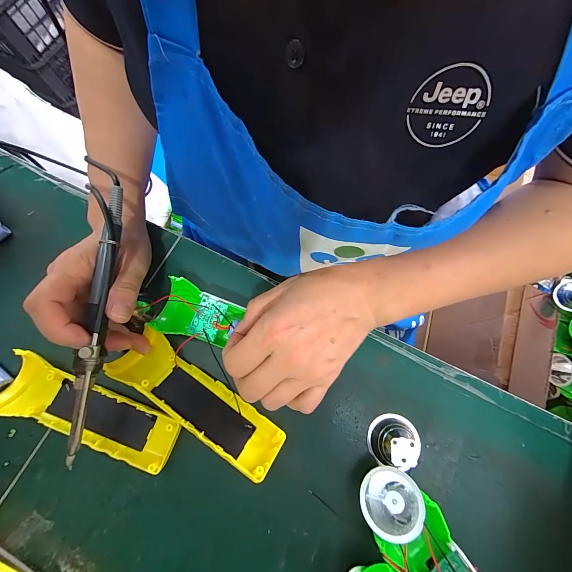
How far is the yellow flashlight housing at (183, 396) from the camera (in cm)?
24.0
